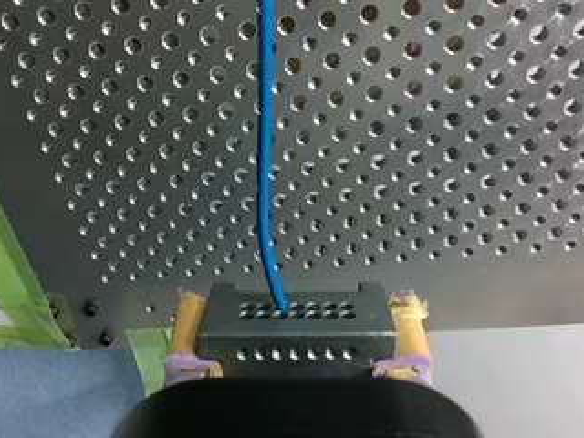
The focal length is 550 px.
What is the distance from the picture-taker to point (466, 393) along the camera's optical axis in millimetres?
424

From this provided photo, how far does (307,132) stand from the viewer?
31.1 centimetres

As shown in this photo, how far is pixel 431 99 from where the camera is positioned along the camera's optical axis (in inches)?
11.49

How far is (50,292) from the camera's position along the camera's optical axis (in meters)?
0.390

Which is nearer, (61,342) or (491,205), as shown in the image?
(491,205)

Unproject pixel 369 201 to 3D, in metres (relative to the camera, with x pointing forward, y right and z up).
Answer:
(0.329, 0.047, 0.010)

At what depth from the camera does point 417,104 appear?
29.4 cm

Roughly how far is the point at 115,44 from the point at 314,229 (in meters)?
0.153

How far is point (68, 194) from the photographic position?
13.43 inches

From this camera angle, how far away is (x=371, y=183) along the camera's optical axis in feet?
1.059

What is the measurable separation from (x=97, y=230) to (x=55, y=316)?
3.57 inches

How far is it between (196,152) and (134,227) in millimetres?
70

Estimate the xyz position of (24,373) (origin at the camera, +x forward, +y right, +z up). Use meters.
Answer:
(0.461, -0.225, -0.130)

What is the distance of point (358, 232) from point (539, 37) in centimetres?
14.3

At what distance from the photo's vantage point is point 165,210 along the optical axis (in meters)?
0.342

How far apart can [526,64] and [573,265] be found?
0.455 feet

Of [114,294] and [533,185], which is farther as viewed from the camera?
[114,294]

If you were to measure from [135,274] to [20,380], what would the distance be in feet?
0.589

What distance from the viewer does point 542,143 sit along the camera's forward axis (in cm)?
30.1

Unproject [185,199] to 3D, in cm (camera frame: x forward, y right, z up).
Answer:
(33.6, -6.5, 1.2)
